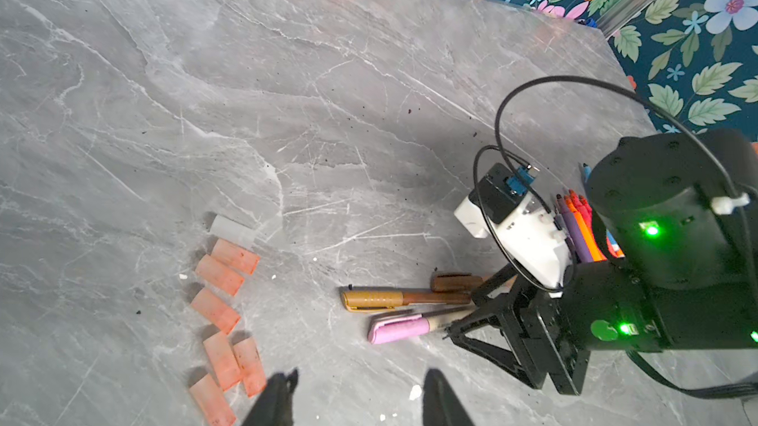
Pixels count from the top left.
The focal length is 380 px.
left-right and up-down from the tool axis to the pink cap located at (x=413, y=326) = Right by 5.1 cm, then down by 17.4 cm
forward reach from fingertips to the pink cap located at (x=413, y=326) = 18.4 cm
